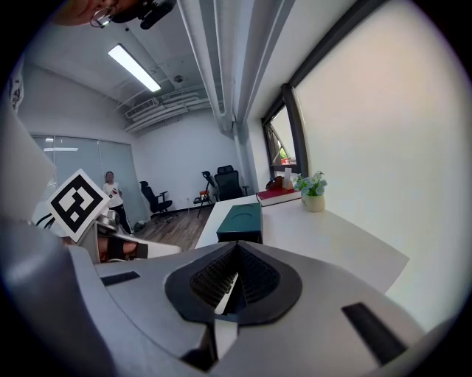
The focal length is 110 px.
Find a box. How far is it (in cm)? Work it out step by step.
Position in the image: (243, 221)
Opposite edges: (220, 224), (261, 223)
Size in the image = √((261 − 220)² + (224 − 223)²) = 41 px
Physical size ≈ 15.0 cm
Depth = focal length × physical size ÷ size in the image = 110 × 15.0 ÷ 41 = 40.2 cm
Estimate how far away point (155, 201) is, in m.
2.563
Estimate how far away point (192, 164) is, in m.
2.880
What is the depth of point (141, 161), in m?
2.721
